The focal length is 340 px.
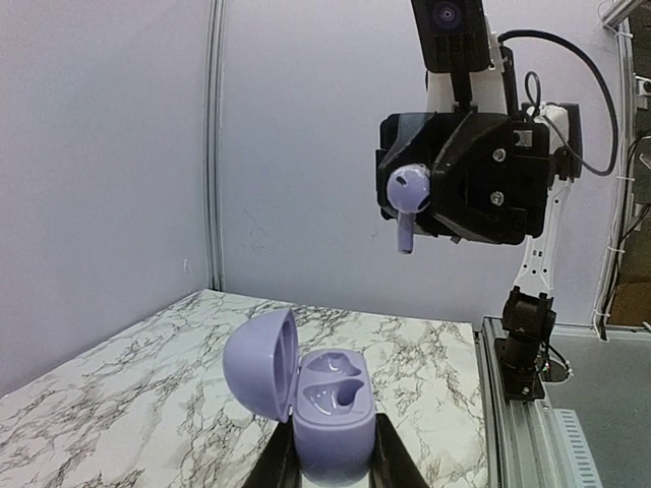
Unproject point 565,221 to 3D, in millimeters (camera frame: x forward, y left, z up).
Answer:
(634, -512, 66)

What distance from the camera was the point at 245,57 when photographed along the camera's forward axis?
31.29 inches

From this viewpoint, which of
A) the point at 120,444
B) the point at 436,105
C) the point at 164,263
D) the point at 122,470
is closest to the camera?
the point at 436,105

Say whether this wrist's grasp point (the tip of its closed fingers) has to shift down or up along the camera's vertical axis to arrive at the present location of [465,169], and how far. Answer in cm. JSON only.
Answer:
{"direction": "up", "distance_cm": 8.4}

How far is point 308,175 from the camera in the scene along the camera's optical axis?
813mm

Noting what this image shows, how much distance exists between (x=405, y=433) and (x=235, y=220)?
704 mm

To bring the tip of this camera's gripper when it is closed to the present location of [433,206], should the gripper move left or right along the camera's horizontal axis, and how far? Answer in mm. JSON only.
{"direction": "right", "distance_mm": 34}

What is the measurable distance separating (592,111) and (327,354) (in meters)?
0.804

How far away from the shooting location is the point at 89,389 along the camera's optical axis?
427 mm

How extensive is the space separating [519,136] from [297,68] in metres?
0.733

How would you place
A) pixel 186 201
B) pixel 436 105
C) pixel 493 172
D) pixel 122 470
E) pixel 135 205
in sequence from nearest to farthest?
pixel 493 172, pixel 436 105, pixel 122 470, pixel 135 205, pixel 186 201

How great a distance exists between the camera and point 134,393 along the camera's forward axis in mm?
442

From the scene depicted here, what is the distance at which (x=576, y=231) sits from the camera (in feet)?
2.064

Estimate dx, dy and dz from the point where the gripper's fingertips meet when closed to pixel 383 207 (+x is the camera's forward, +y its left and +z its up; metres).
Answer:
(0.030, -0.018, 0.069)

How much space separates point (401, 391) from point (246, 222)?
60.6cm

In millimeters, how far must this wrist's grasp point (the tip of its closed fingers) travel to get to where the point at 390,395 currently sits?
427

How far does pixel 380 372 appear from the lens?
0.539 metres

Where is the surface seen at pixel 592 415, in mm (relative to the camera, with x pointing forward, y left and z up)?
(377, -396, -250)

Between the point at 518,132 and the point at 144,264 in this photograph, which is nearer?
the point at 518,132

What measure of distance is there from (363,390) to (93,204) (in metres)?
0.686

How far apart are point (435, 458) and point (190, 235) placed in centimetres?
76.8

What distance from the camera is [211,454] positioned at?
13.70 inches

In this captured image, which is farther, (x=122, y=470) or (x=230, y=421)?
(x=230, y=421)

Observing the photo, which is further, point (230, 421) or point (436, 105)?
point (230, 421)

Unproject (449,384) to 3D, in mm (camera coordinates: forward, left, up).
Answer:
(497, -186, -212)

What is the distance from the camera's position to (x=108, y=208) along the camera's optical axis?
597mm

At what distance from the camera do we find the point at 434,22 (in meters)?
0.143
